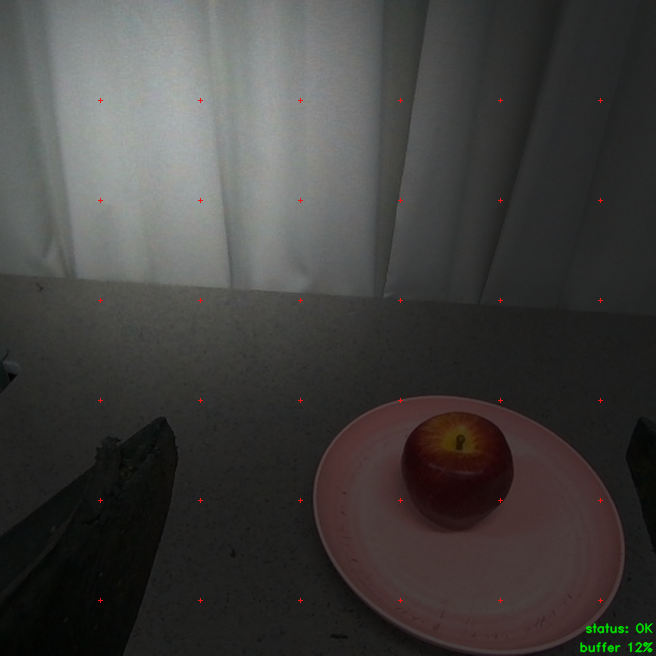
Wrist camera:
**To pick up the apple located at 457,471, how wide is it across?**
79 mm

